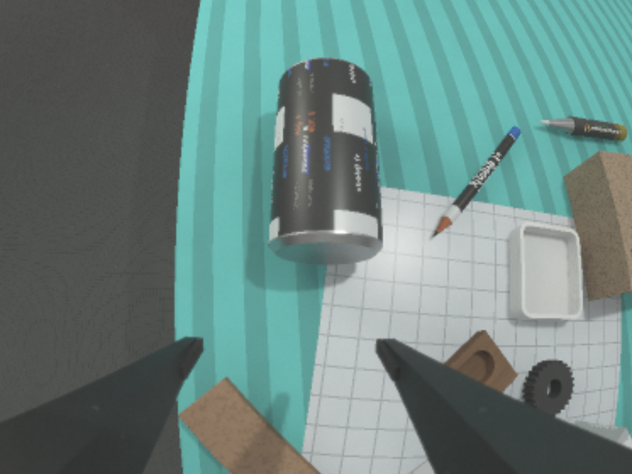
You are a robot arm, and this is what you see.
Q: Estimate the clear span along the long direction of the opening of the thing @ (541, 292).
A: 2.6 in.
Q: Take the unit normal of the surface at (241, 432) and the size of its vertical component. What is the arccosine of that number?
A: 0°.
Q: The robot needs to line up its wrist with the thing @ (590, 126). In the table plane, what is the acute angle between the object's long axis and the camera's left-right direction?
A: 2°.
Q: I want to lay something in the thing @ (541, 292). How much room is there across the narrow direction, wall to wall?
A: 2.2 in.
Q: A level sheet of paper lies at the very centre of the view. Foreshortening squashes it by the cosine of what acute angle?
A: 16°.
